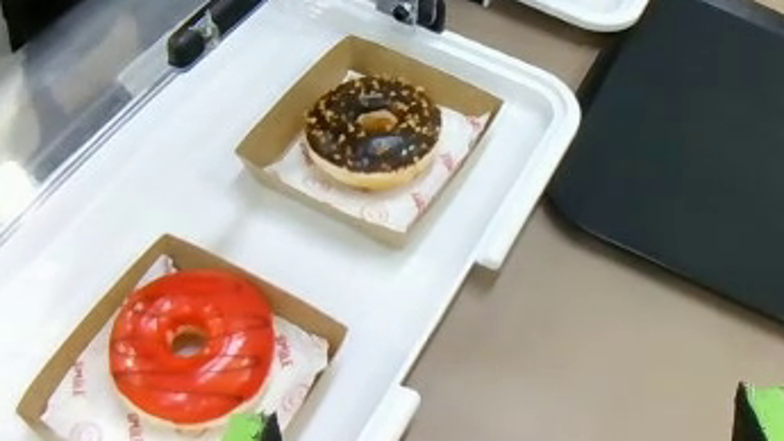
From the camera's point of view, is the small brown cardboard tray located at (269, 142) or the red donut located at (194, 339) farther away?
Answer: The small brown cardboard tray sits farther back.
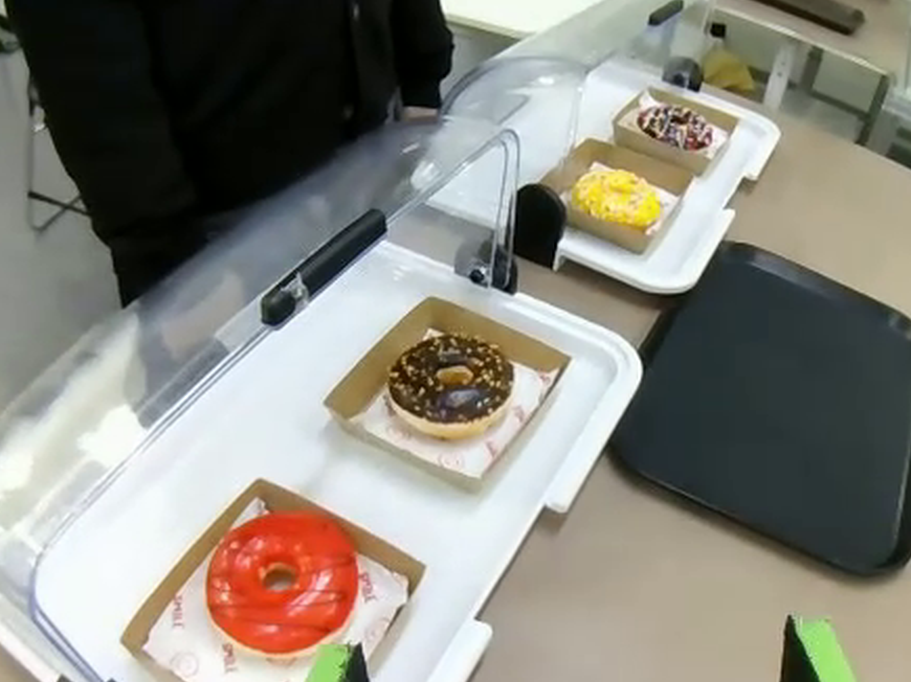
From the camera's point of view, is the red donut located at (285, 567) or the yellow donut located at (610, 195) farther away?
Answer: The yellow donut sits farther back.
